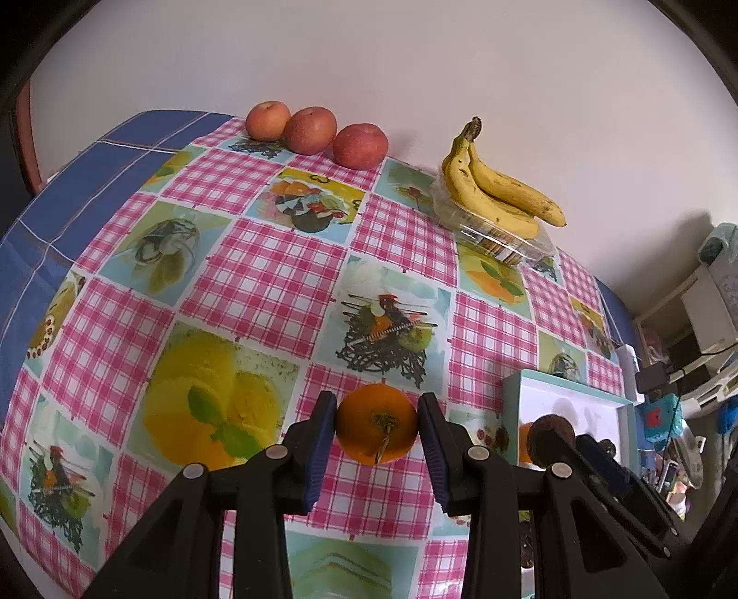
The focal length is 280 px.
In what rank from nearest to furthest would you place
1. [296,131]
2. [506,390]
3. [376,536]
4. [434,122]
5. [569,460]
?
[569,460]
[376,536]
[506,390]
[296,131]
[434,122]

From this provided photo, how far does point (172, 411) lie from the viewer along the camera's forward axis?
15.9cm

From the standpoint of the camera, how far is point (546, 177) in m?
0.37

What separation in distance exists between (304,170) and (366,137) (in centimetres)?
9.6

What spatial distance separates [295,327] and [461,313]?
0.542ft

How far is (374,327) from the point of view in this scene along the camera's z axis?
9.74 inches

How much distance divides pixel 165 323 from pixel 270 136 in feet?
1.01

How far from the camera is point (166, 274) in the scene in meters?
0.20

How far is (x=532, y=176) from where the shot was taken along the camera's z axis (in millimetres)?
376

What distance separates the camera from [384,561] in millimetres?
154

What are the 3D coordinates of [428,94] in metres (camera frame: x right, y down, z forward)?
(0.082, -0.347, 0.317)

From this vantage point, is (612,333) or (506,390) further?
(612,333)

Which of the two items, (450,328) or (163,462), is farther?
(450,328)

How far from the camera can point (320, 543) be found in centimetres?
15.0

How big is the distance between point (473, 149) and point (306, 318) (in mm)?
290

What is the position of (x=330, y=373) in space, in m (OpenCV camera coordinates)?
(-0.034, 0.038, 0.215)

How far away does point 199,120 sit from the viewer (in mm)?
333

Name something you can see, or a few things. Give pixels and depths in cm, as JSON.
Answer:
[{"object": "orange tangerine", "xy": [376, 422], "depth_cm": 10.0}]
